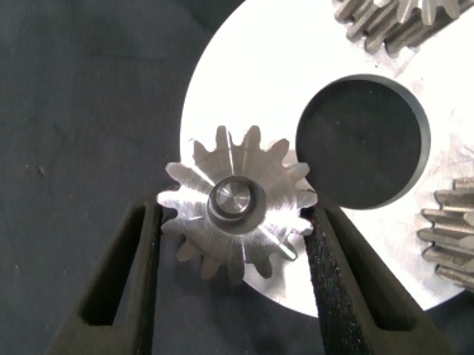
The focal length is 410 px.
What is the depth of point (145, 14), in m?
0.164
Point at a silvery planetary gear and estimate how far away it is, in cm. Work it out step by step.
Position in the image: (237, 202)
Opposite edges: (177, 255), (284, 166)
Apparent size = sqrt((284 - 177)^2 + (255 - 166)^2) = 139 px
Physical size: about 3.6 cm
Depth = focal length * physical size / apparent size = 410 * 3.6 / 139 = 10.6 cm
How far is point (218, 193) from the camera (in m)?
0.111
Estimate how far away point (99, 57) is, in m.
0.165
